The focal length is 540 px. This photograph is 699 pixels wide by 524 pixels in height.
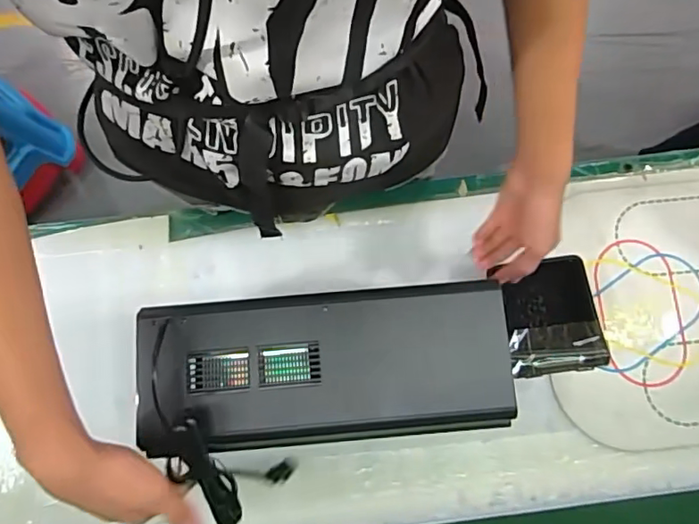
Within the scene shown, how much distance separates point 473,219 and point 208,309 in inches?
14.21

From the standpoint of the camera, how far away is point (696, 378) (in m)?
0.684

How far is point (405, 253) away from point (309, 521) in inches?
13.86

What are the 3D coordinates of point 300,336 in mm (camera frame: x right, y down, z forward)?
(-47, 71, 525)

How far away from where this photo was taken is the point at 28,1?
26.4 centimetres

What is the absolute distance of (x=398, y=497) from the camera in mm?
674

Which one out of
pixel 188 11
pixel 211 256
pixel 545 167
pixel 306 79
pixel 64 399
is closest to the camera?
pixel 188 11

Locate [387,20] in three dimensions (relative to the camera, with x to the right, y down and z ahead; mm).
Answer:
(22, -141, 312)

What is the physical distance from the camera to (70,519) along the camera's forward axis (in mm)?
675

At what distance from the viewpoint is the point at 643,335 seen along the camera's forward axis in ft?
2.276

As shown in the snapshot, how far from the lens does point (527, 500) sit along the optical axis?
672 millimetres

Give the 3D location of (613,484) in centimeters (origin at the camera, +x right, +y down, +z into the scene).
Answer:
(32.4, 27.2, 66.8)

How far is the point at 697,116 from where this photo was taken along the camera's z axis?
203.8cm

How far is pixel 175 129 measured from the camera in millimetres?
427

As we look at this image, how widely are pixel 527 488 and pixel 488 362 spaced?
10.13 inches

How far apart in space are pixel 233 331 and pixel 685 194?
2.089ft

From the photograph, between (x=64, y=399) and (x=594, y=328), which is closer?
(x=64, y=399)

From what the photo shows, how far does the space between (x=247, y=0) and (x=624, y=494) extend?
693 millimetres

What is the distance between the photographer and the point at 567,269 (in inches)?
27.13

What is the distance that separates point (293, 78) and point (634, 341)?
585mm

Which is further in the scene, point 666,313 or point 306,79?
point 666,313

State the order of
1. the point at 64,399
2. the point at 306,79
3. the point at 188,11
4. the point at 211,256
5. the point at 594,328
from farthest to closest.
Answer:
the point at 211,256
the point at 594,328
the point at 64,399
the point at 306,79
the point at 188,11

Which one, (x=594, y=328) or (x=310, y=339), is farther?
(x=594, y=328)
